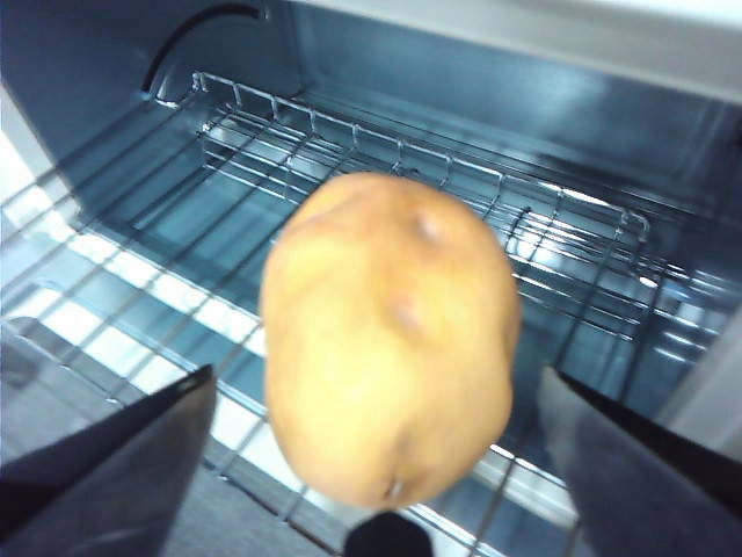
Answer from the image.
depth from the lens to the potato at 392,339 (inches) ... 4.3
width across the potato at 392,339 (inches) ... 2.4
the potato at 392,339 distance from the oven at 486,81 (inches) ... 9.4
